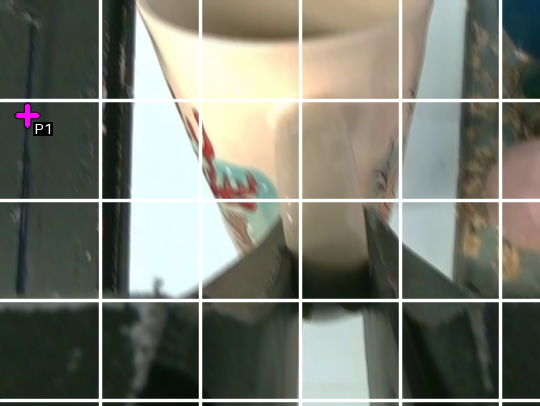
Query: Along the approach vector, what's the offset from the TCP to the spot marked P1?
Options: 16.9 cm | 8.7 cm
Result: 16.9 cm
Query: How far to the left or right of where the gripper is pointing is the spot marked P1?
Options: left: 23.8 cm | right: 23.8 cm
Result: left: 23.8 cm
